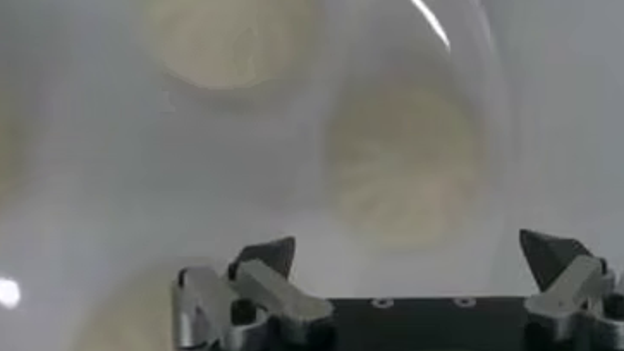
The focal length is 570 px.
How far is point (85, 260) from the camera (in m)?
0.23
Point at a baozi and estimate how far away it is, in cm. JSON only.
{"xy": [406, 160], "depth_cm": 29.1}
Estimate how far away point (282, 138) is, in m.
0.27
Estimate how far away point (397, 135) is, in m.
0.29
